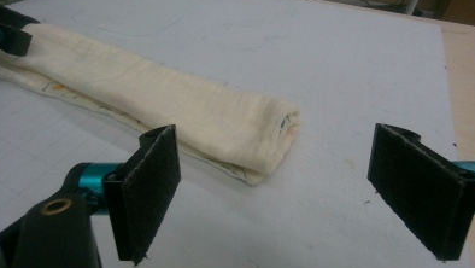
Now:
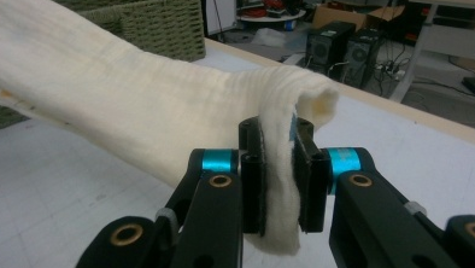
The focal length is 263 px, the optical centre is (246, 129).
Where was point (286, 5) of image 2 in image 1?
out of view
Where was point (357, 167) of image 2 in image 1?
on the gripper
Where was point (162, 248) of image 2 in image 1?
on the gripper
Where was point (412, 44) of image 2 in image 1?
out of view
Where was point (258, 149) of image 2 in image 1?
on the gripper
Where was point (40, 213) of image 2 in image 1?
out of view
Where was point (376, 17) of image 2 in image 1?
out of view
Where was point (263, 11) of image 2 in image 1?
out of view
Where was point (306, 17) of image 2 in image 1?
out of view
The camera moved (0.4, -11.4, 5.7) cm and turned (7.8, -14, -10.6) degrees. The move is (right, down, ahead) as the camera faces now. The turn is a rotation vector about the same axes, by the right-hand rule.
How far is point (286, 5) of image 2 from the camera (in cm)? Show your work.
In image 1: out of view, so can't triangulate
Depth ≈ 299.2 cm
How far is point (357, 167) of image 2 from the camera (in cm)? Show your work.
In image 1: it moves with the camera, so can't triangulate
Depth ≈ 7.8 cm
